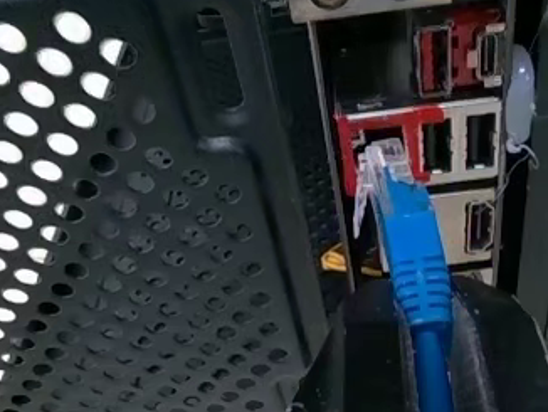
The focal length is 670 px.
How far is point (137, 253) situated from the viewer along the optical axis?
0.471 ft

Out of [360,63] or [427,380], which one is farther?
[360,63]

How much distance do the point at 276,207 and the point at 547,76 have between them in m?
0.058

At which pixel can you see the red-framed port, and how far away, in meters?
(363,148), 0.129 meters

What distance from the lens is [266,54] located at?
0.383ft

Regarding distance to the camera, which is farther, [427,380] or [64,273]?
[64,273]

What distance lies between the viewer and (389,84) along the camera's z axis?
4.95 inches

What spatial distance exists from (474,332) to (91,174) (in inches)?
3.28

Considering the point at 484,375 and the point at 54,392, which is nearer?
the point at 484,375

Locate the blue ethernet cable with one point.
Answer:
[412, 248]

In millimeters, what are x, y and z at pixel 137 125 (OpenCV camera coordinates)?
(-24, -14, 123)

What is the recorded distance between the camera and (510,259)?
0.489 feet

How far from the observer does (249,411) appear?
0.607 ft

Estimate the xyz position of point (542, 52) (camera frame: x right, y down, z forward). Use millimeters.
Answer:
(48, -28, 116)

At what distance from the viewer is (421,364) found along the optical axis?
3.05 inches

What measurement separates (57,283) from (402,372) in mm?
101

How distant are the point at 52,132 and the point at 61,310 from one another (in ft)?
0.161

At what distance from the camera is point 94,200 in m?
0.134

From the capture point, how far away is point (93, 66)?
0.115 meters
